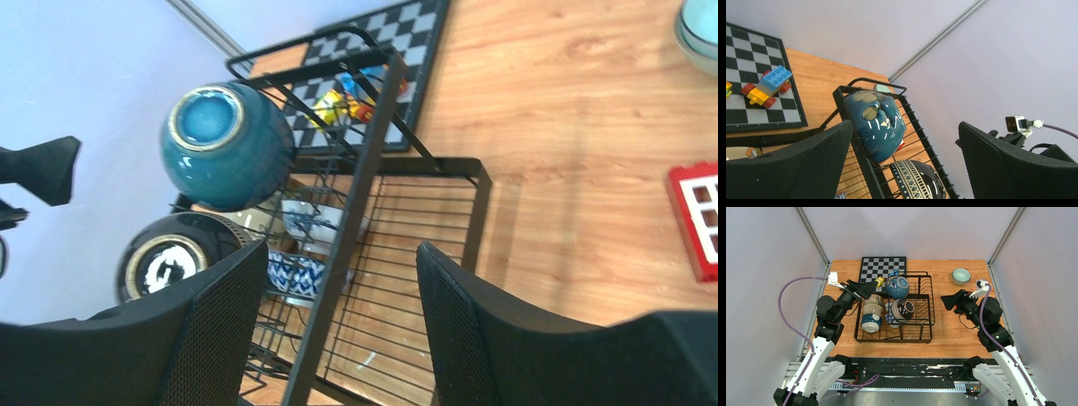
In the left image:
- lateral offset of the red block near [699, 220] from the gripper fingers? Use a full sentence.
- I need to move sideways to line up with the red block near [699, 220], and the move is 29.0 centimetres right.
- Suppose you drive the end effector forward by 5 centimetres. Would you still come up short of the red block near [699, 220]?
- yes
